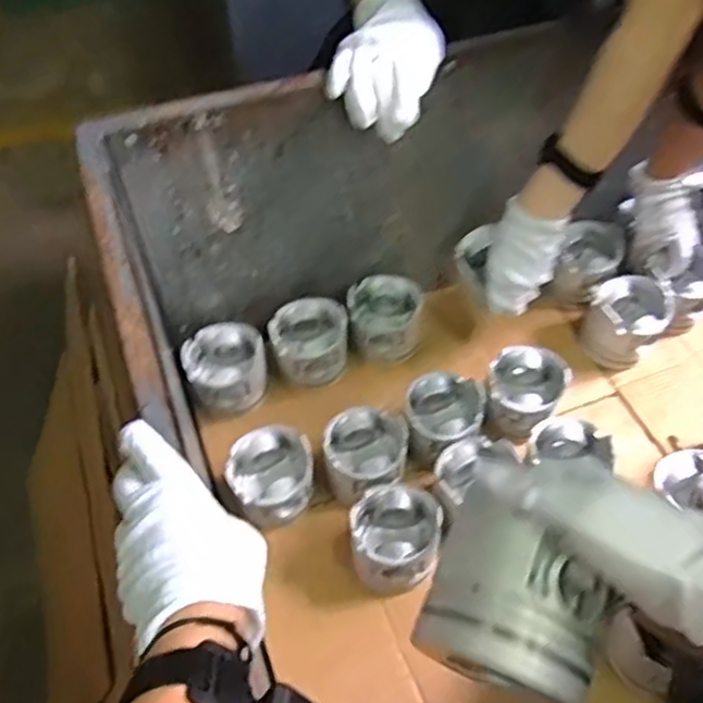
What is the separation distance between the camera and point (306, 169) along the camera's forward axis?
810mm

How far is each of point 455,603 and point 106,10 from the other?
2.046m

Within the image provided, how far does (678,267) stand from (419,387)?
39.0 centimetres

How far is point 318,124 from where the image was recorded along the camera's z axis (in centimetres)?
77.3

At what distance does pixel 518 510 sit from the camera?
0.380m

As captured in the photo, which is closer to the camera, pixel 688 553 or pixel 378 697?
pixel 688 553

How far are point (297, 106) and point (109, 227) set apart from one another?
0.235m

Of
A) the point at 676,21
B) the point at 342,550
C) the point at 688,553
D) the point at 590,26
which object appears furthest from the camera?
the point at 590,26

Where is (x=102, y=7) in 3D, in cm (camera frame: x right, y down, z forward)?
(-65.7, -91.0, 199.5)

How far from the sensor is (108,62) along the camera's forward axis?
2038mm

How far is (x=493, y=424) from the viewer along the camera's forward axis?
90.7 cm

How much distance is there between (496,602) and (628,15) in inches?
24.25

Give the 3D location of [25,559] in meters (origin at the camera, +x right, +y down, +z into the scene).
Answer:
(-0.464, 0.297, 1.072)

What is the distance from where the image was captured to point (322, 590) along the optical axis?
0.811m

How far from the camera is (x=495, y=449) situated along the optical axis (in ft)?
2.726

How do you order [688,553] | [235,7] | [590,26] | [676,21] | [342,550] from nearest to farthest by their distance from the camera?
[688,553]
[676,21]
[342,550]
[590,26]
[235,7]

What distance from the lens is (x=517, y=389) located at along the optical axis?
91.2cm

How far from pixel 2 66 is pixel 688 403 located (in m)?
1.900

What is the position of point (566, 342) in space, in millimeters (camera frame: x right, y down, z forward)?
(284, -12, 989)

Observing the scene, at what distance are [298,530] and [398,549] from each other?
0.506 feet

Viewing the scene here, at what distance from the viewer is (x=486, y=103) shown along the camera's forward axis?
2.910 feet

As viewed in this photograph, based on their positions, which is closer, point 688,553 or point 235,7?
point 688,553

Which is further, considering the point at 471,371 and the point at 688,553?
the point at 471,371
